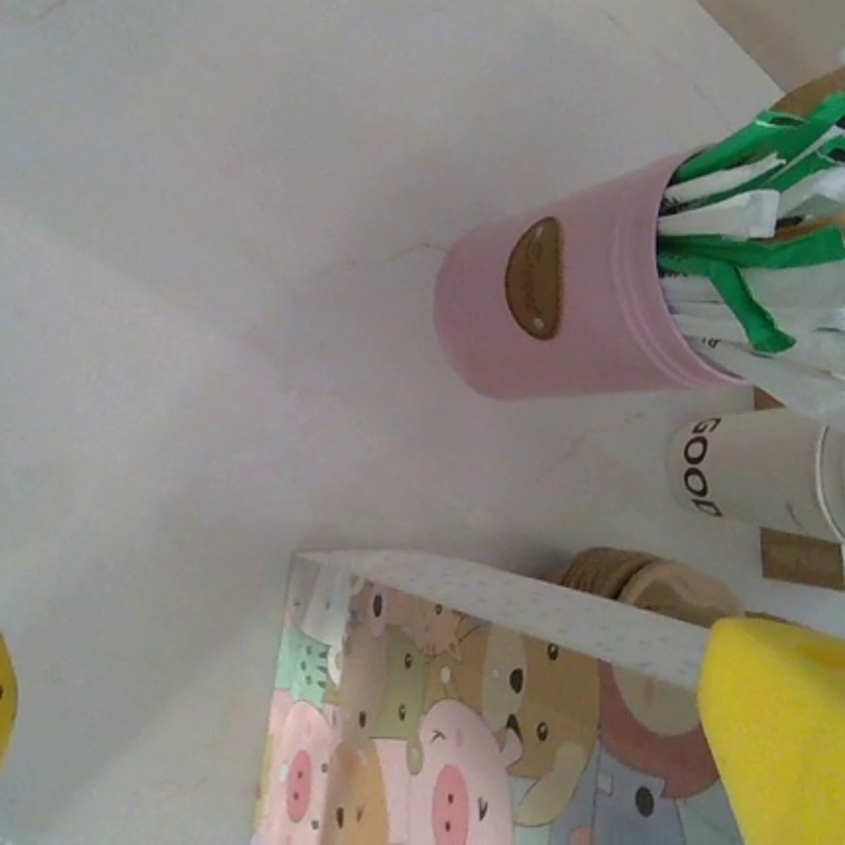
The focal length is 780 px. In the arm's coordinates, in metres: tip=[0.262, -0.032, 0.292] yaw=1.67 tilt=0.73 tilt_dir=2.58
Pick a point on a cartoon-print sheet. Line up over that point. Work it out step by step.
Cartoon-print sheet: at (427, 726)
Going straight down, the gripper lands at: (52, 516)
Error right in the picture ≈ 0.102 m
Error up in the picture ≈ -0.066 m
Picture right, in the arm's axes = (cos(yaw), sin(yaw)) = (cos(1.67), sin(1.67)) = (-0.099, 0.995)
Picture up, in the arm's axes = (-sin(yaw), cos(yaw)) = (-0.995, -0.099)
Move = error right × picture right + error up × picture up = 0.102 × (-0.099, 0.995) + (-0.066) × (-0.995, -0.099) = (0.056, 0.108) m
New position = tip + move = (0.262, -0.032) + (0.056, 0.108) = (0.318, 0.076) m
Length of the move = √(0.056² + 0.108²) = 0.122 m
Lined up to begin with (within 0.02 m)? 0.122 ≥ 0.02, so no
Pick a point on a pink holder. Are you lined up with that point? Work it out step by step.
Pink holder: at (549, 303)
Going straight down, the gripper lands at: (52, 516)
Error right in the picture ≈ 0.201 m
Error up in the picture ≈ 0.093 m
Picture right, in the arm's axes = (cos(yaw), sin(yaw)) = (cos(1.67), sin(1.67)) = (-0.099, 0.995)
Picture up, in the arm's axes = (-sin(yaw), cos(yaw)) = (-0.995, -0.099)
Move = error right × picture right + error up × picture up = 0.201 × (-0.099, 0.995) + 0.093 × (-0.995, -0.099) = (-0.112, 0.191) m
New position = tip + move = (0.262, -0.032) + (-0.112, 0.191) = (0.150, 0.159) m
Length of the move = √((-0.112)² + 0.191²) = 0.221 m
Lined up (within 0.02 m)? 0.221 ≥ 0.02, so no
